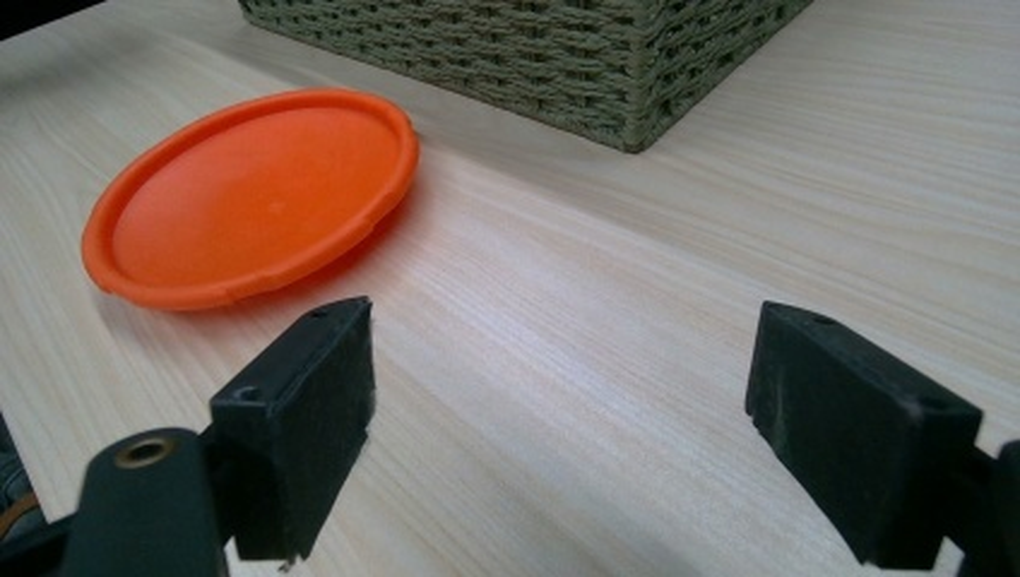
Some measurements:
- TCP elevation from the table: 58 millimetres.
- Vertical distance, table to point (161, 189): 16 millimetres.
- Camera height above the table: 147 millimetres.
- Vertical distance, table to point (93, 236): 24 millimetres.
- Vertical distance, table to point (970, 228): 0 millimetres.
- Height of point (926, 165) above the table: 0 millimetres.
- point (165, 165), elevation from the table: 18 millimetres.
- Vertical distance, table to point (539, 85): 21 millimetres.
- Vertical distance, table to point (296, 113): 16 millimetres.
